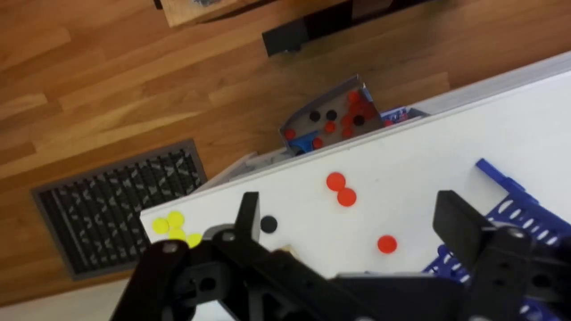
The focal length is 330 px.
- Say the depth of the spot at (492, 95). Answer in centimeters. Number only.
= 47.7
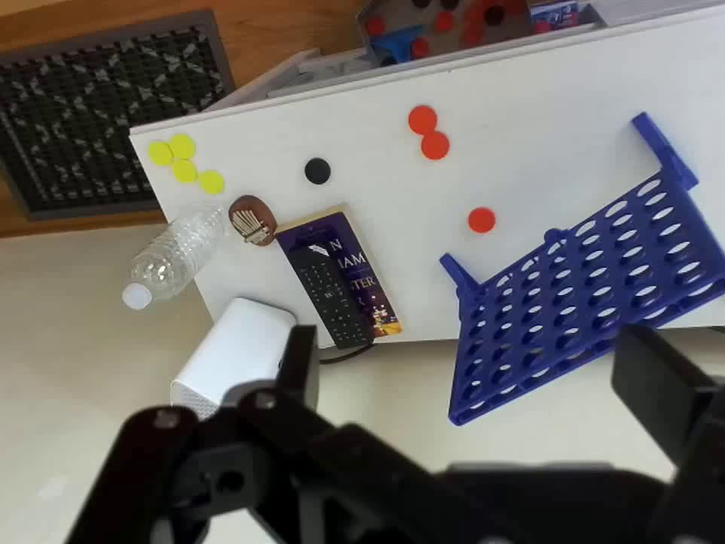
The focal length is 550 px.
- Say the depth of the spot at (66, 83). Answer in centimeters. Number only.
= 144.5
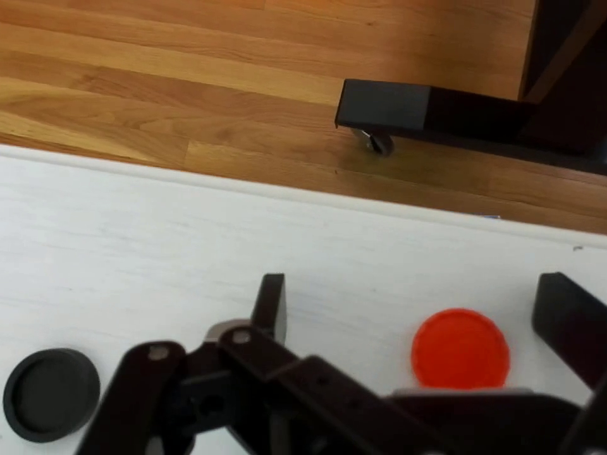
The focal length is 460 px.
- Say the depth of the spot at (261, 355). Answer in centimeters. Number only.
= 10.7
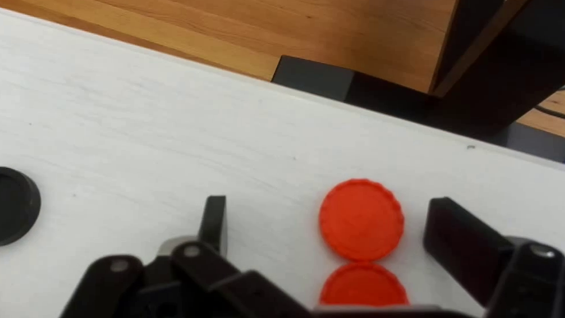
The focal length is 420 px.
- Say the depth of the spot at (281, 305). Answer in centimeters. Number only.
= 8.9
